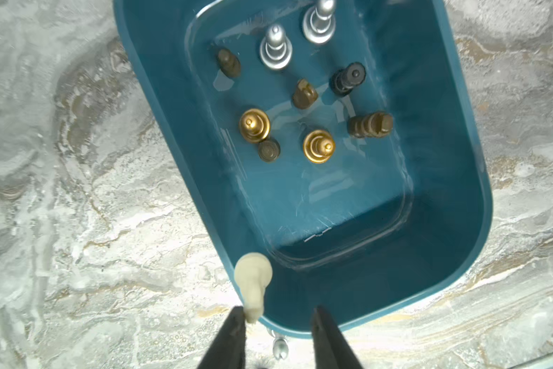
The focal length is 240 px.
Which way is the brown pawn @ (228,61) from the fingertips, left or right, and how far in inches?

1.4in to the left.

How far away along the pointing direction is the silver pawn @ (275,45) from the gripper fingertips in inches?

Approximately 4.5in.

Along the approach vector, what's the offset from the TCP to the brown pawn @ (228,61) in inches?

Approximately 4.8in.

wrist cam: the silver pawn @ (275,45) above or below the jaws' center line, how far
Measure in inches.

3.7in up.

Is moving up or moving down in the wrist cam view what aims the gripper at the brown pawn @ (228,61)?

Up.

